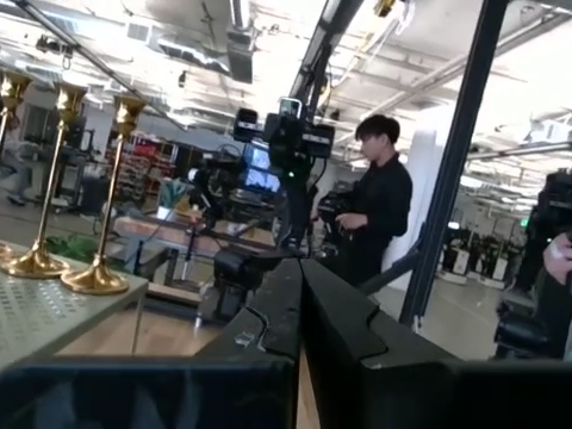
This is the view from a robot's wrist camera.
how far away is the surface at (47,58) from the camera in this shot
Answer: 4.52 m.
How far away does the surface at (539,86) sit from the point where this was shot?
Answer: 3.56 m.
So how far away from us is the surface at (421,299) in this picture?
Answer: 0.79 m.
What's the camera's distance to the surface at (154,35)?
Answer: 4.29 m.
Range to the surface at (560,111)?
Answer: 3.87 m.
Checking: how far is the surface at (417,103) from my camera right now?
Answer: 4.32 m.
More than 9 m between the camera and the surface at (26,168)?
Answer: No.
